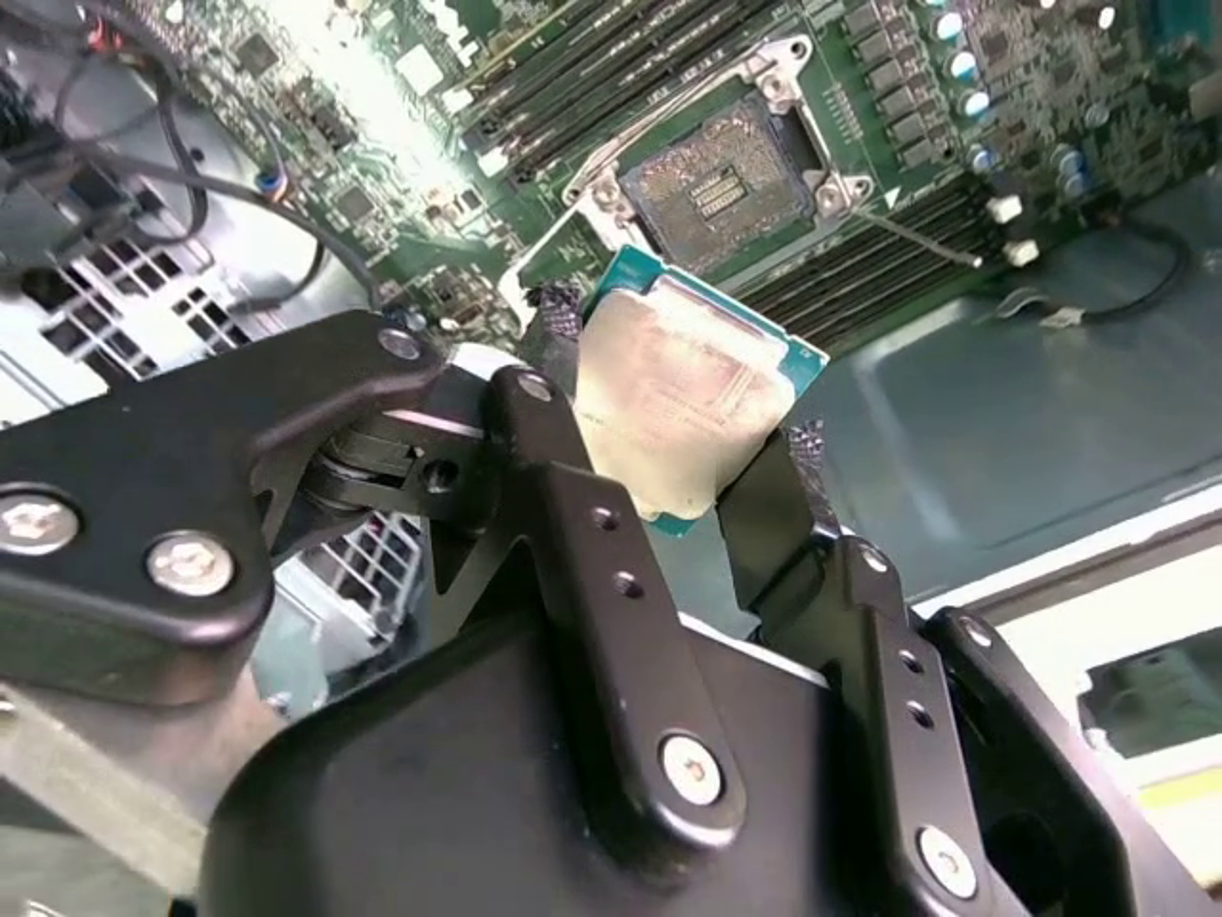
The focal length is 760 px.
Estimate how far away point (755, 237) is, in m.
0.297
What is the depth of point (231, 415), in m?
0.077
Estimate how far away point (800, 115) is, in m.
0.271
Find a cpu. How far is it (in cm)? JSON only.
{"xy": [686, 394], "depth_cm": 14.3}
